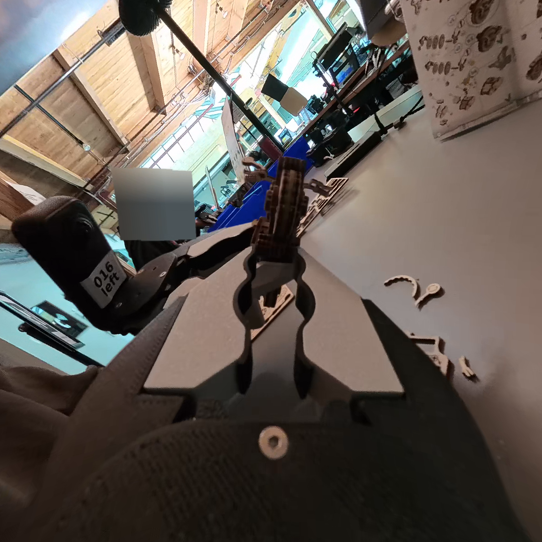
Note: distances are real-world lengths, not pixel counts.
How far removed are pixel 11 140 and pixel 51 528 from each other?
4625mm

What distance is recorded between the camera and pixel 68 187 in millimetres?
5048

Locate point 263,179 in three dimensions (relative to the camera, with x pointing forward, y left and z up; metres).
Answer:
(0.176, 0.005, 0.065)

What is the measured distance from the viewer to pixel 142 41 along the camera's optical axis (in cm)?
387.5

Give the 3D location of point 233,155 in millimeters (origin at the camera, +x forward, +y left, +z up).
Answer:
(1397, 208, 649)

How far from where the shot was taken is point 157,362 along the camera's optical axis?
0.231 ft

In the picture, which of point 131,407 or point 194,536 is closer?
point 194,536

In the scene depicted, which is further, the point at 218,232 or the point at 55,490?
the point at 218,232

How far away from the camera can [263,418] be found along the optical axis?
216 mm

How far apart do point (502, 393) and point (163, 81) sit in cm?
633.1

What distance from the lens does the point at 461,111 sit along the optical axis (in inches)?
10.74

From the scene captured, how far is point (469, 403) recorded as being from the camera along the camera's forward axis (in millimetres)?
117

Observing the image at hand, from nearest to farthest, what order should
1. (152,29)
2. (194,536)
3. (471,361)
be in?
1. (194,536)
2. (471,361)
3. (152,29)

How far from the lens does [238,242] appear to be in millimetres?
205

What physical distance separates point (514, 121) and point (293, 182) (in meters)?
0.262

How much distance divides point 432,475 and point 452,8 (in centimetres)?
38.4

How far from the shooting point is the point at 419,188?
0.275m

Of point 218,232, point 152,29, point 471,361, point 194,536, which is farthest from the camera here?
point 152,29

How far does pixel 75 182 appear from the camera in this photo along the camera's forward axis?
4651 mm

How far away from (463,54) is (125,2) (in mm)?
1860

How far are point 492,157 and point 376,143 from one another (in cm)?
32.9

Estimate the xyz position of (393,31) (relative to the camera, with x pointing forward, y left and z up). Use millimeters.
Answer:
(327, -163, 318)

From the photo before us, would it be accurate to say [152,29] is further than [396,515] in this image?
Yes
